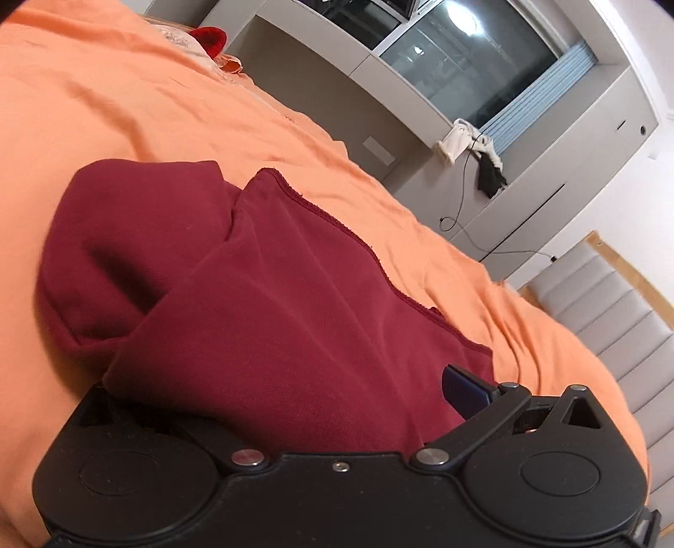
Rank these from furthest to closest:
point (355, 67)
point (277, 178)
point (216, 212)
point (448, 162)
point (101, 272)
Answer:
point (448, 162)
point (355, 67)
point (277, 178)
point (216, 212)
point (101, 272)

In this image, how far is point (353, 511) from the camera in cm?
4.8

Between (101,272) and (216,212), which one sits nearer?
(101,272)

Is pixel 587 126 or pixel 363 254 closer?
pixel 363 254

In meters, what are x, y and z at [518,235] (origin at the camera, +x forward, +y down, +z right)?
(1.892, -0.389, 1.181)

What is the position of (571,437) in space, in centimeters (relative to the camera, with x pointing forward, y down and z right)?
(5.8, 3.7, 5.7)

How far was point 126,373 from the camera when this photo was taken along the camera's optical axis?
72 millimetres

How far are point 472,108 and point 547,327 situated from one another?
2.336m

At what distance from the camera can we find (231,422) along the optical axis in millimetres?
83

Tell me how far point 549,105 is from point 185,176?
2695 millimetres

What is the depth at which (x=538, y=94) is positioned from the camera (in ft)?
5.632

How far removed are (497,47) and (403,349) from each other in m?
2.930

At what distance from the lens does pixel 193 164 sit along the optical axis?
16.5cm

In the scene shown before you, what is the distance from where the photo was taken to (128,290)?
0.102m

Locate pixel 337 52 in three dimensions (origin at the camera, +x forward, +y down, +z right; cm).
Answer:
(137.0, -131.8, -4.1)

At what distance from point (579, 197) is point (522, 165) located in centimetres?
51.6

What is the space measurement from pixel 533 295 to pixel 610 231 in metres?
0.802

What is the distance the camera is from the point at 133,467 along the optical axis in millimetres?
51

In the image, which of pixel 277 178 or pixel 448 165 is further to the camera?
pixel 448 165

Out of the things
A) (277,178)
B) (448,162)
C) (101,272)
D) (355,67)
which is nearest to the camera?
(101,272)

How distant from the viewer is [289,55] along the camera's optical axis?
173.5 cm

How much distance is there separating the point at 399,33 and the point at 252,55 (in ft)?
3.628

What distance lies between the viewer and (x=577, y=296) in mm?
1230
